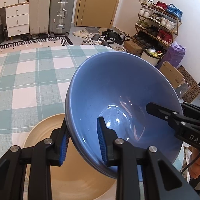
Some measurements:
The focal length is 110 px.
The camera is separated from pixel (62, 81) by 0.44 meters.
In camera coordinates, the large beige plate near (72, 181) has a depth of 0.22 meters.
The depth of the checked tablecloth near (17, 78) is 0.37 meters.
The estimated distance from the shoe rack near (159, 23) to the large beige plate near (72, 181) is 2.21 meters.
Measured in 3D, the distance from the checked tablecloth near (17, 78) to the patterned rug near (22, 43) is 1.76 meters.
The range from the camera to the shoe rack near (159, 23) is 1.40 meters.
